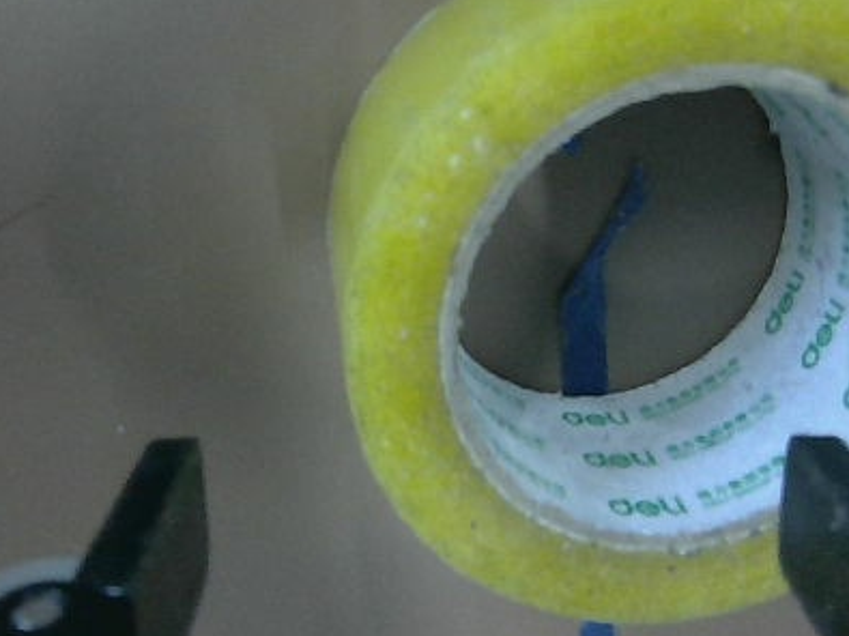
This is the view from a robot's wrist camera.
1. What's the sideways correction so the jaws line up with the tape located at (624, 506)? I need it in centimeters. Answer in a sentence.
I need to move sideways to line up with the tape located at (624, 506), and the move is 2.4cm to the right.
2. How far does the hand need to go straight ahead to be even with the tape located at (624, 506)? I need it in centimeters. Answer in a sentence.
The axial distance from the jaws to the tape located at (624, 506) is 1.7cm.
